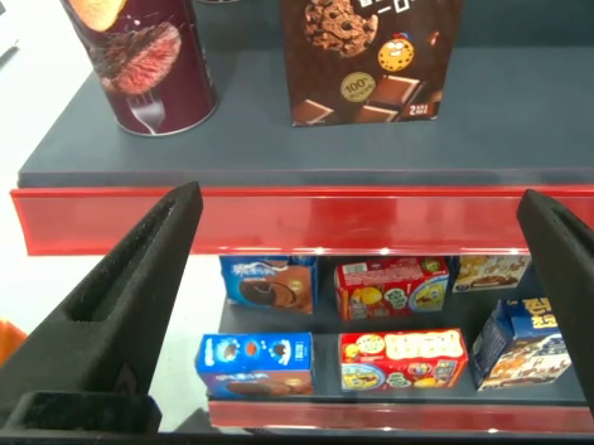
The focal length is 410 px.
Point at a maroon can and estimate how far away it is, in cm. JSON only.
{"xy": [134, 25], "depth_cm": 19.4}
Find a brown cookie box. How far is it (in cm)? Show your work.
Pixel: (331, 49)
Edge pixels: (285, 59), (449, 59)
Apparent size = 449 - 285 = 164 px
Actual size ≈ 8.5 cm
Distance = focal length × actual size / apparent size = 410 × 8.5 / 164 = 21.2 cm
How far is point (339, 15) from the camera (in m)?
0.20
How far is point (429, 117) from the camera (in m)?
0.24
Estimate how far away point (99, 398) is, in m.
0.07
